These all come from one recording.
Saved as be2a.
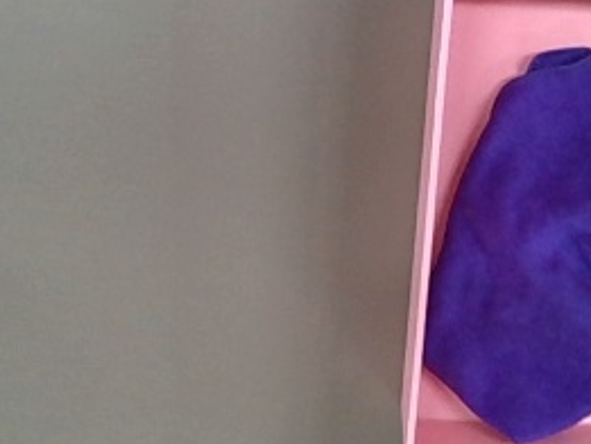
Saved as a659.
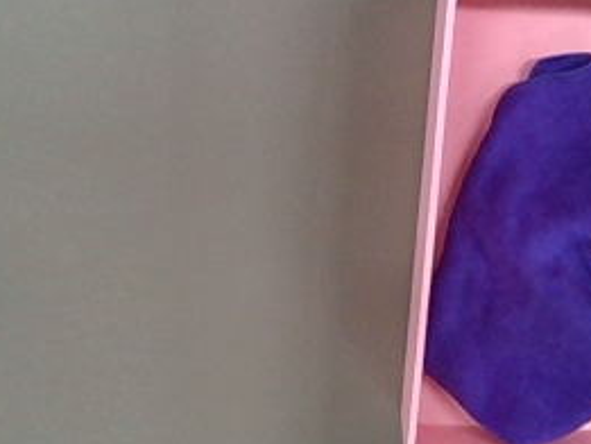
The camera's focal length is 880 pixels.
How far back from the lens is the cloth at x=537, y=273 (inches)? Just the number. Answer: 21.9
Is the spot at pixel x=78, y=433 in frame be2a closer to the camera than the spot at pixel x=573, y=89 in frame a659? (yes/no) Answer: no
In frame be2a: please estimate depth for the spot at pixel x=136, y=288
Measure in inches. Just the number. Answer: 23.4
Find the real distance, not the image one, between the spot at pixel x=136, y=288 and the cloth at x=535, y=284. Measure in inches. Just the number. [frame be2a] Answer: 10.3
